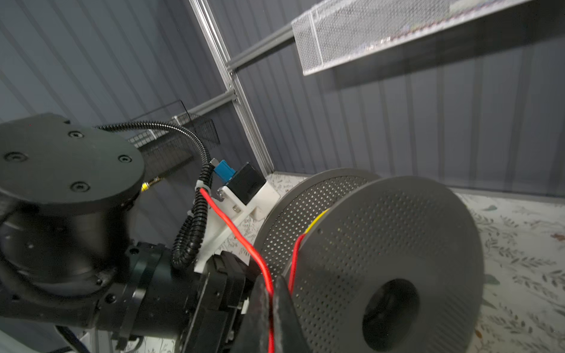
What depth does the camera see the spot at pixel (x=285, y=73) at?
I'd say 662 mm.
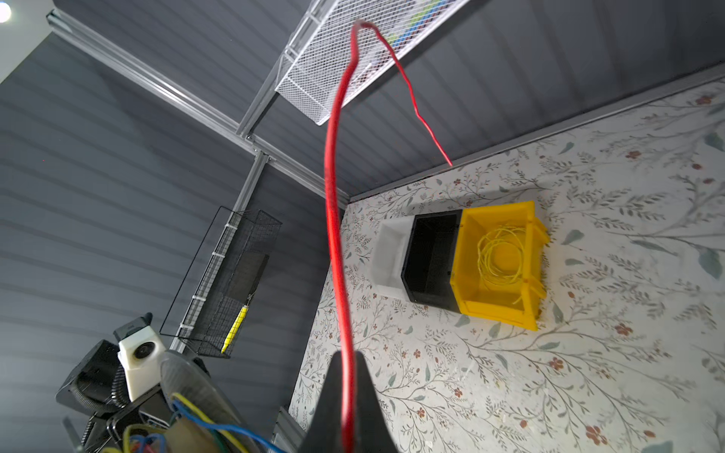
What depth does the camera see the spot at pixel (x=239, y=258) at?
I'd say 798 mm.
